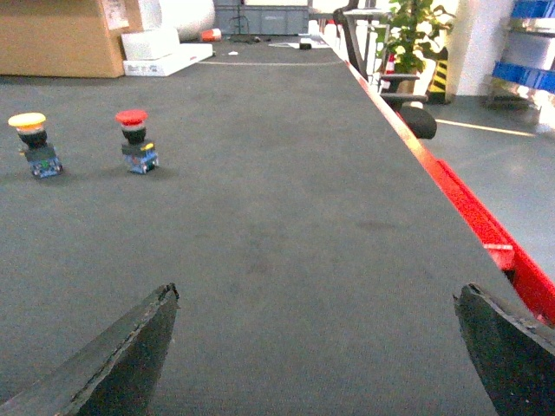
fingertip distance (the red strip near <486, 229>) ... 35.8 centimetres
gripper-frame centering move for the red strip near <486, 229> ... right 21.3 centimetres / down 13.6 centimetres
